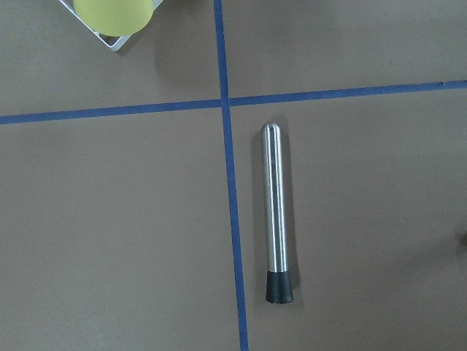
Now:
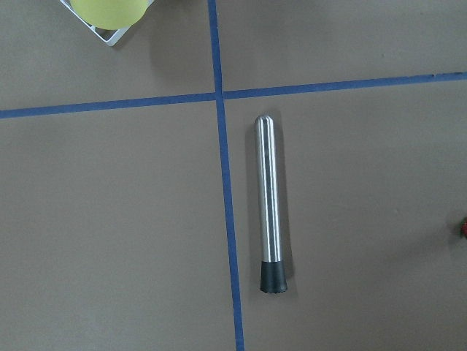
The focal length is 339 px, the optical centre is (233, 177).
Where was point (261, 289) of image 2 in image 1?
[267, 299]
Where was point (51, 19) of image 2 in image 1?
[55, 23]
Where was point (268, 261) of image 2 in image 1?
[274, 271]
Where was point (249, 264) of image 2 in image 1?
[255, 273]
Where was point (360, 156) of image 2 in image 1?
[367, 164]
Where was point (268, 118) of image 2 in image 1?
[274, 125]
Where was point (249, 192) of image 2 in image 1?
[254, 200]
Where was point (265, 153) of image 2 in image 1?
[272, 162]
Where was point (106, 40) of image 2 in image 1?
[111, 45]
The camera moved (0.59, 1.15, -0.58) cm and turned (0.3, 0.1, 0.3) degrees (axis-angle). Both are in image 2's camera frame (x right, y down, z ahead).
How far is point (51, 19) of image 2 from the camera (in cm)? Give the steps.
Same point in image 1: (55, 23)
Lens distortion: small
With the camera's turn undone = (55, 23) rotated by (-0.3, -0.1, -0.3) degrees = (54, 26)
Shift in y = 26 - 19 = 7 px, too small to triangulate
Depth ≈ 41.7 cm
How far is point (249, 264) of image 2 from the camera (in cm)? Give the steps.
Same point in image 1: (255, 273)
Lens distortion: small
With the camera's turn undone = (255, 273) rotated by (-0.3, -0.1, -0.3) degrees = (255, 275)
Shift in y = 275 - 264 = 11 px
Pixels from centre = 275 - 177 = 98 px
Depth = (focal length · move down - pixels from centre · move ahead) / shift = (339 · 1.15 - 98 · (-0.58)) / 11 = (389.85 - (-56.84)) / 11 = 446.69 / 11 = 40.6 cm
